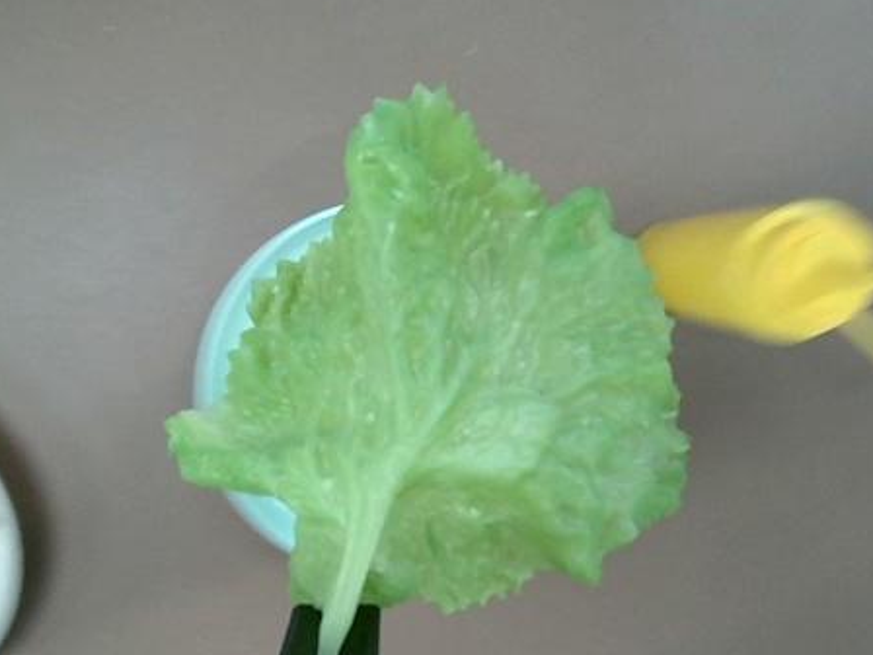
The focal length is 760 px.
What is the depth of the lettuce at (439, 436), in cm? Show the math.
Real span ≈ 11.4 cm
Endpoints: (323, 617), (596, 192)
Span in pixels = √((596 - 323)² + (617 - 192)²) = 505 px
Depth = focal length · real span / span in pixels = 760 · 11.4 / 505 = 17.2 cm
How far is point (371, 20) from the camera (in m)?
0.378
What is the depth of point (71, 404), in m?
0.413
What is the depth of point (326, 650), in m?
0.141
